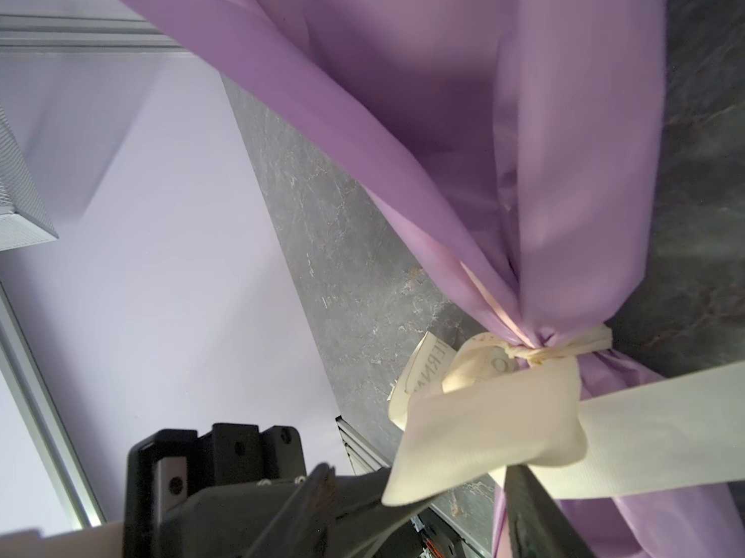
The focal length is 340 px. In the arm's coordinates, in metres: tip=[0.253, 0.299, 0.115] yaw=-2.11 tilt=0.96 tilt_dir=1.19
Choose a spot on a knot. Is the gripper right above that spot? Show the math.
Knot: pixel (534, 352)
Going straight down, the gripper lands at: (610, 333)
Gap right in the image ≈ -0.007 m
Gap up in the image ≈ 0.008 m (measured in the arm's xy plane; from this camera angle, the point appears below the landing spot)
Image right, in the arm's axes = (cos(yaw), sin(yaw)) = (cos(-2.11), sin(-2.11)) = (-0.513, -0.858)
Image up, in the arm's axes = (-sin(yaw), cos(yaw)) = (0.858, -0.513)
Move = gap right · image right + gap up · image up = -0.007 · (-0.513, -0.858) + 0.008 · (0.858, -0.513) = (0.010, 0.002) m
Target = tip + move = (0.253, 0.299) + (0.010, 0.002) = (0.263, 0.301) m
Distance to move = √(0.010² + 0.002²) = 0.010 m
Lined up (within 0.02 m)? 0.010 < 0.02, so yes
